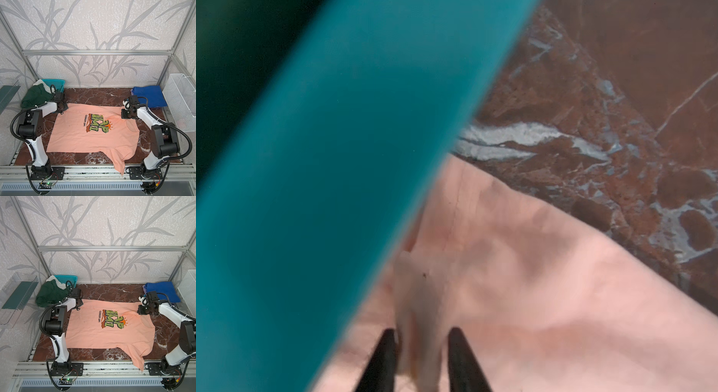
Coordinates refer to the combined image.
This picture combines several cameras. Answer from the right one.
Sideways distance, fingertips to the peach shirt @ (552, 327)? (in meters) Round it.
Right by 0.06 meters.
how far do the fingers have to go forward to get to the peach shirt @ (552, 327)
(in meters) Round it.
0.02 meters.
